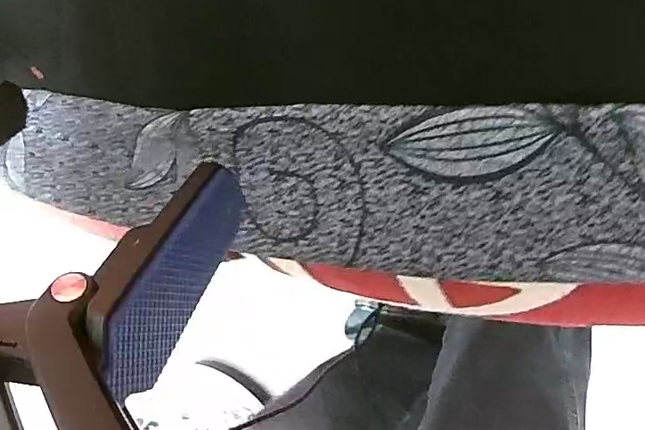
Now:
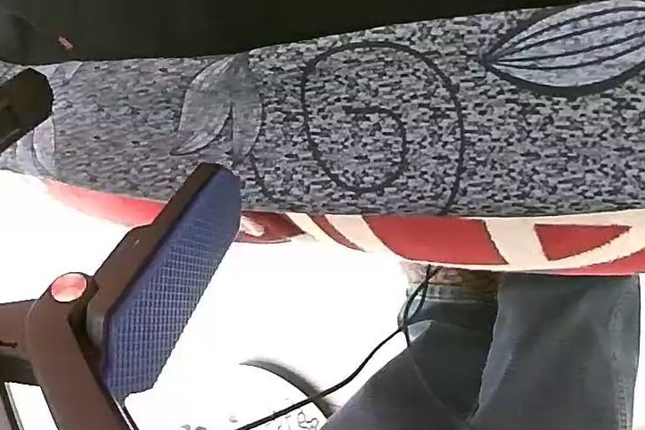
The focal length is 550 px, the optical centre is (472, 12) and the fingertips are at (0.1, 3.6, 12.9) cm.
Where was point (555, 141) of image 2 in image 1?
[441, 219]
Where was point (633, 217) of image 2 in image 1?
[518, 285]
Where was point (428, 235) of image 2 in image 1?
[349, 279]
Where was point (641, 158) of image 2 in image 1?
[516, 242]
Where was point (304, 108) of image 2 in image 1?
[235, 164]
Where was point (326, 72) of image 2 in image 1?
[253, 138]
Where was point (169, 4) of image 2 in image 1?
[124, 61]
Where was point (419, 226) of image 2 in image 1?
[337, 271]
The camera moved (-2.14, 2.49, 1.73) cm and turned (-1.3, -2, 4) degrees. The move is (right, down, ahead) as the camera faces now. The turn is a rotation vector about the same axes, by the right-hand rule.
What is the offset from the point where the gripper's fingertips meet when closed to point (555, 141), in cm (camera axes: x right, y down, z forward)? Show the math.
Match in image 1: (441, 219)
Lens distortion: small
With the camera's turn undone = (441, 219) rotated by (1.3, 2, -4) degrees = (474, 206)
Disparity in x = 474 - 555 = -81 px
Pixels from centre = 474 - 472 = 2 px
Depth = (focal length * move right - pixels from centre * move ahead) / disparity = (550 * (-2.14) - 2 * 1.73) / (-81) = (-1177 - 3.46) / (-81) = -1180.46 / (-81) = 14.6 cm
Right of the camera = (x - centre x) * depth / focal length = (555 - 472) * 14.6 / 550 = 2.2 cm
Down from the camera = (y - centre y) * depth / focal length = (141 - 12) * 14.6 / 550 = 3.4 cm
From the fingertips = (right, down, depth) - fingertips = (2.2, 3.4, 14.6) - (0.1, 3.6, 12.9) = (2.1, -0.2, 1.7) cm
Is that point where the fingertips would close? no
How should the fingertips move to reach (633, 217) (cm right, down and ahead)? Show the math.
Match in image 1: (518, 285)
Lens distortion: too large to triangulate
Estimated depth ≈ 16.4 cm
Right of the camera ≈ 5.2 cm
Down from the camera ≈ 6.6 cm
From the fingertips = (right, down, depth) - fingertips = (5.2, 6.6, 16.4) - (0.1, 3.6, 12.9) = (5.1, 3.0, 3.5) cm
Is that point where the fingertips would close? no
